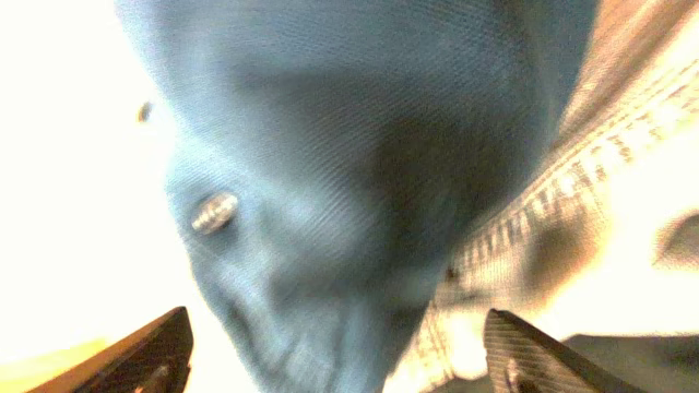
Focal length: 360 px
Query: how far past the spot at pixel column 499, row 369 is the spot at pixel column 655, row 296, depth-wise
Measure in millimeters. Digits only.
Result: 29
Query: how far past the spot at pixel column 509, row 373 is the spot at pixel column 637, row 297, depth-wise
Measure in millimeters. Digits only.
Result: 38
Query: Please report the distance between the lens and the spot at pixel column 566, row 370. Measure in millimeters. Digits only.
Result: 62
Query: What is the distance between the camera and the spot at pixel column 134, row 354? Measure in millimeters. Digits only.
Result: 67
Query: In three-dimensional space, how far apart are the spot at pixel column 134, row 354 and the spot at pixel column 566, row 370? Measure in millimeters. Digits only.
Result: 80
